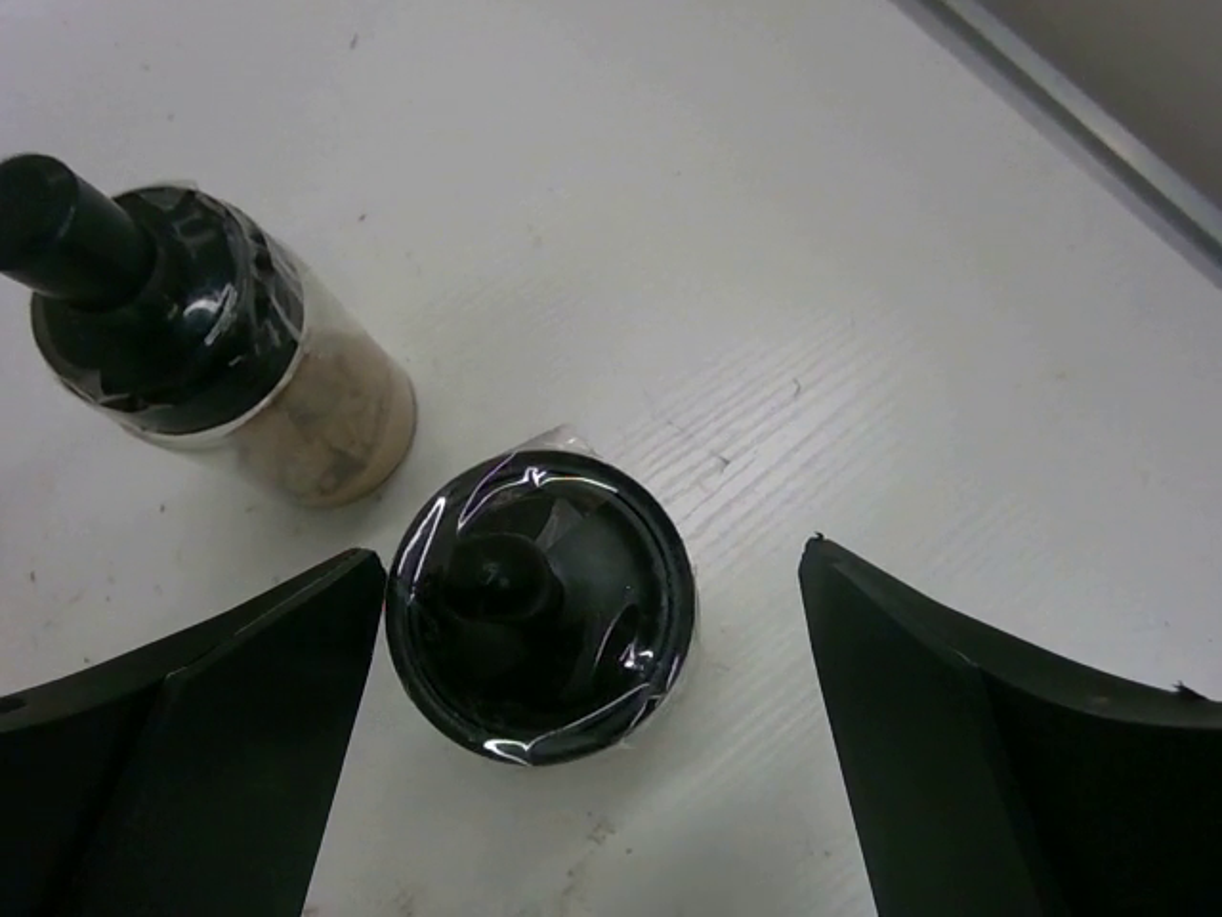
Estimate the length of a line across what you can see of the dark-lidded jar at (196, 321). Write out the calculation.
Physical size ≈ 5.9 cm
Opposite edges: (139, 436), (248, 219)
Apparent size = √((248 − 139)² + (436 − 219)²) = 243 px
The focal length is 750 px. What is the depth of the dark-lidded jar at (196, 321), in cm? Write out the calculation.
Distance from the camera = focal length × physical size / apparent size = 750 × 5.9 / 243 = 18.2 cm
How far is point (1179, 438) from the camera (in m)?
0.253
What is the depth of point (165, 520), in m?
0.275
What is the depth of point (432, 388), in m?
0.280
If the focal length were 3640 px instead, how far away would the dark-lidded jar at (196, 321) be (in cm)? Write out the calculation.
Distance from the camera = focal length × physical size / apparent size = 3640 × 5.9 / 243 = 88.4 cm
